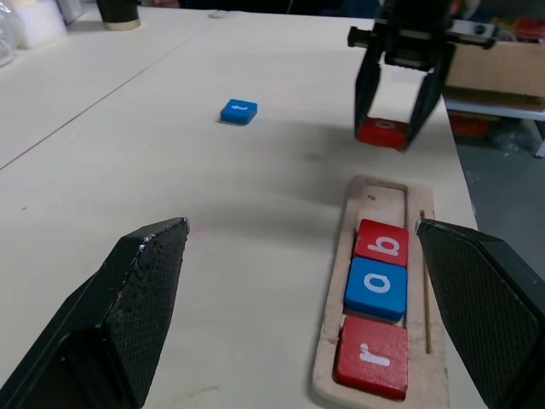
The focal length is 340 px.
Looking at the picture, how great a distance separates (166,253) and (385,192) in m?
0.218

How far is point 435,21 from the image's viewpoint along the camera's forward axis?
20.4 centimetres

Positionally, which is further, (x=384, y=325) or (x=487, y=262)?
(x=384, y=325)

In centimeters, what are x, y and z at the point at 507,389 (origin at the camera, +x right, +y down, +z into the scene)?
(4.5, 3.5, 6.3)

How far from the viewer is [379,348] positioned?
0.544 ft

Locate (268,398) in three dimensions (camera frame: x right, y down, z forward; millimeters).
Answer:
(-3, 93, 160)

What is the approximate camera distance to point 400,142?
9.26 inches

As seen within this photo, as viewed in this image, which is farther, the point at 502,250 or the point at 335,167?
the point at 335,167

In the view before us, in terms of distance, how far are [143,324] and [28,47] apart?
70.8 centimetres

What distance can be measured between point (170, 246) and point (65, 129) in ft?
1.117

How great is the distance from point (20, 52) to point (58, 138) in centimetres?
38.2

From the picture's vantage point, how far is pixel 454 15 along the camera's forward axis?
20.4 centimetres

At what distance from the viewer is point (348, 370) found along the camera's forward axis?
0.158 m

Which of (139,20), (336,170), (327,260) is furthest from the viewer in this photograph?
(139,20)

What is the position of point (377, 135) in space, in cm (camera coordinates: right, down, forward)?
(7.3, -5.2, 23.7)

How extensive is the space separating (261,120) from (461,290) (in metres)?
0.312

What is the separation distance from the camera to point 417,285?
200 mm

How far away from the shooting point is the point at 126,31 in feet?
2.113

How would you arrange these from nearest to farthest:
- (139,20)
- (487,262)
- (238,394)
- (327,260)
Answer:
(487,262) < (238,394) < (327,260) < (139,20)

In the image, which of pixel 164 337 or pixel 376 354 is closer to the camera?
pixel 164 337

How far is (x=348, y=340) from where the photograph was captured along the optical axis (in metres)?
0.169

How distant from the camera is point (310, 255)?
22.5 centimetres

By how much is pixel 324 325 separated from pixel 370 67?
7.02 inches
